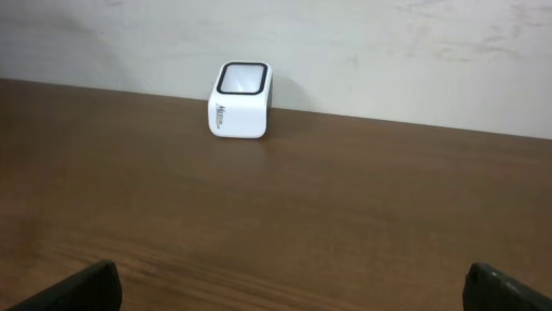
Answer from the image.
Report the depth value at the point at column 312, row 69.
0.641 metres

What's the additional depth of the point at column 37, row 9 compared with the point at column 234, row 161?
0.241 metres

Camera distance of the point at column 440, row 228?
0.379 metres

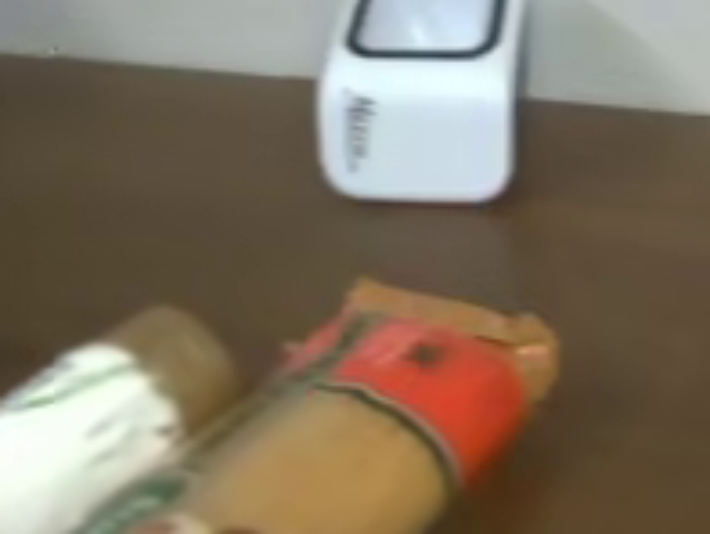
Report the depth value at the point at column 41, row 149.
0.680 metres

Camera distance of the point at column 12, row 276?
0.552 metres

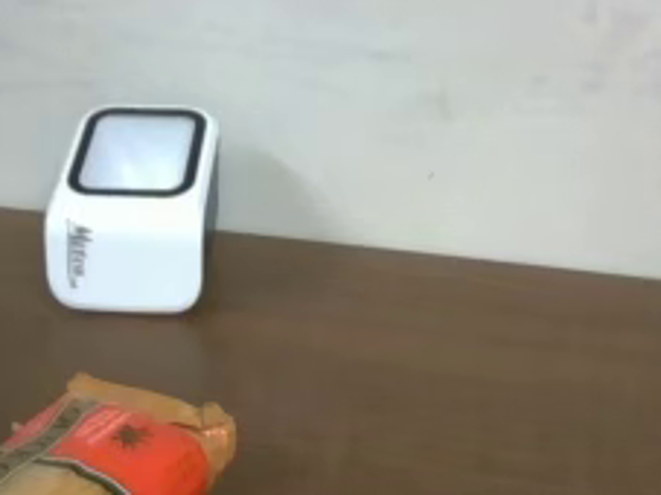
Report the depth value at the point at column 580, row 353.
0.545 metres

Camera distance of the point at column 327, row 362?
0.519 metres

